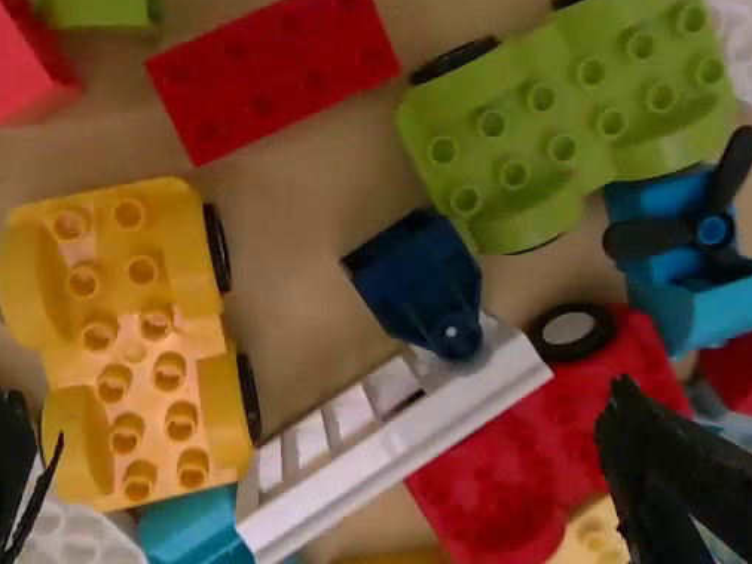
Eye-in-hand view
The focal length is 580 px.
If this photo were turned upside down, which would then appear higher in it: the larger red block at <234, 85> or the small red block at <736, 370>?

the small red block

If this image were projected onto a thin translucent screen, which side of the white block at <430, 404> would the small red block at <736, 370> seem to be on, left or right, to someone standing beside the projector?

right

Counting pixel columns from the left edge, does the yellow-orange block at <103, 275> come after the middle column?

no

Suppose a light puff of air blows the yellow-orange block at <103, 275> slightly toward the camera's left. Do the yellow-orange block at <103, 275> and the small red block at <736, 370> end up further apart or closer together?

further apart

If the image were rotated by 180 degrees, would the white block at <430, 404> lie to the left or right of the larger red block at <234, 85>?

left

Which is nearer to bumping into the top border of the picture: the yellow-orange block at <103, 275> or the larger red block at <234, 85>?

the larger red block

